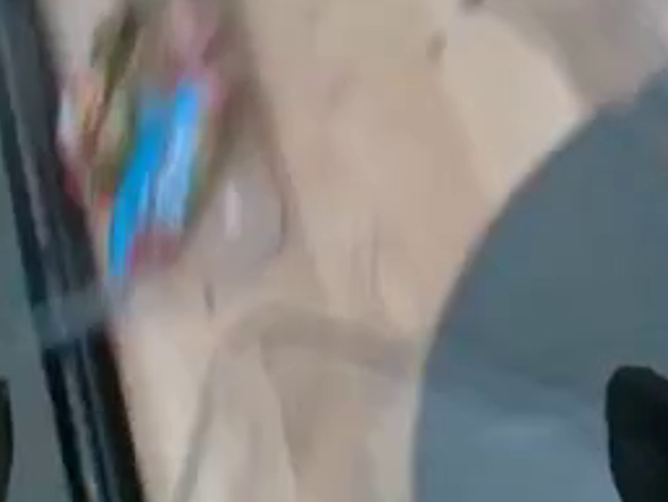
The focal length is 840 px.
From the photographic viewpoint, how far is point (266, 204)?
43.5 cm

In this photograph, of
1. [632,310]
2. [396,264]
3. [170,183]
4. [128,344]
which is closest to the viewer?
[632,310]

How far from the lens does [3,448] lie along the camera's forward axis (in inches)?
3.89

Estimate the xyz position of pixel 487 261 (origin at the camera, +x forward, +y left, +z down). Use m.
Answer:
(0.367, -0.063, 0.004)

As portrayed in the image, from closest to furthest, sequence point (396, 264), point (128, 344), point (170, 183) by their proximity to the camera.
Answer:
1. point (396, 264)
2. point (170, 183)
3. point (128, 344)

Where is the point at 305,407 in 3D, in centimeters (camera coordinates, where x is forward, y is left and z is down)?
(42.0, 1.6, 7.7)

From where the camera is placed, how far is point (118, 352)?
49.9cm

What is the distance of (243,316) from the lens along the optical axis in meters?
0.44

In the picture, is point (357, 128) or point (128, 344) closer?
point (357, 128)

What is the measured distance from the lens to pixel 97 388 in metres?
0.49

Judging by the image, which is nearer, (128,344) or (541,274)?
(541,274)

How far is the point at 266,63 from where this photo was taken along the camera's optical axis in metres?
0.44

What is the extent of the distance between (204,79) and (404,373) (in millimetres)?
179

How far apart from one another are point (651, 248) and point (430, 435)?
0.401ft

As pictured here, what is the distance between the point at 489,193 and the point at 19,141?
1.086 ft

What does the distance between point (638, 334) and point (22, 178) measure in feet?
1.29

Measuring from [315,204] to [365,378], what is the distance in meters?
0.09

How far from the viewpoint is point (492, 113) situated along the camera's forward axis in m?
0.37

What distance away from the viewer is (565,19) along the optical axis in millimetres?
351

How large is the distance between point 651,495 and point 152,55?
38.7 cm

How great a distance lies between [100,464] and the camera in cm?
48.9

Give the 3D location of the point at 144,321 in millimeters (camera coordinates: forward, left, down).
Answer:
(486, 112, 41)
